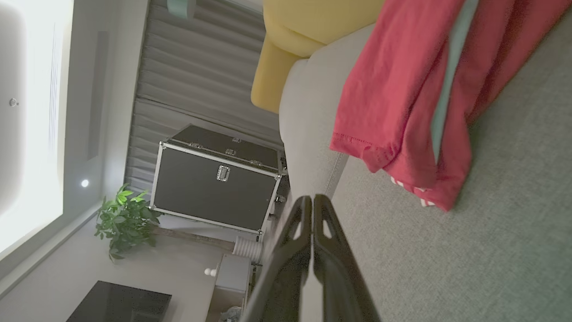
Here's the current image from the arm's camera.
Say the depth of the black flight case at pixel (214, 180).
1: 2.77 m
2: 1.80 m

1

Depth of the surface at (272, 127) from the viewer?
1: 3.76 m
2: 6.87 m
3: 2.06 m
4: 12.55 m

1

Can you measure the surface at (272, 127) to the black flight case at pixel (214, 180)?
1: 1.29 m
2: 2.46 m

1

Which would the camera see as farther away: the surface at (540, 84) or the surface at (98, 259)?
1: the surface at (98, 259)
2: the surface at (540, 84)

1

Find the depth of the surface at (231, 267).
1: 2.98 m
2: 4.36 m

1

Could you work out the distance between the surface at (134, 213) and the surface at (98, 259)?
1: 0.32 m
2: 0.59 m

2

